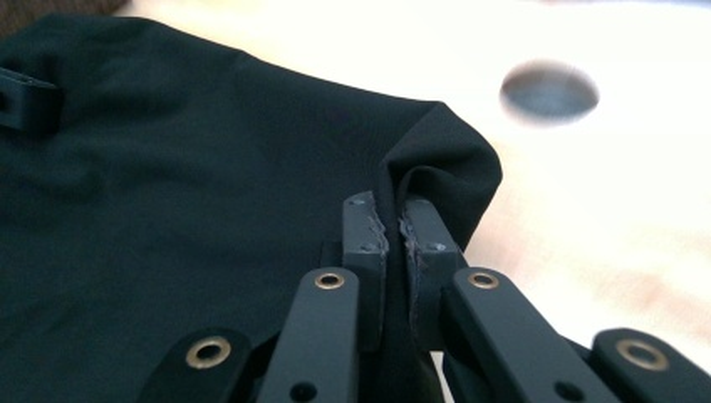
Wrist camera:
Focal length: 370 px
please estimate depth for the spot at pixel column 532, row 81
21.5 centimeters
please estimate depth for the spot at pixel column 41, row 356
14.3 centimeters
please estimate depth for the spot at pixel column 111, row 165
19.6 centimeters
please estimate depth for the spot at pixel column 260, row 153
18.8 centimeters
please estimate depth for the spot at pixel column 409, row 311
8.1 centimeters
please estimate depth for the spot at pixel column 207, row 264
16.4 centimeters
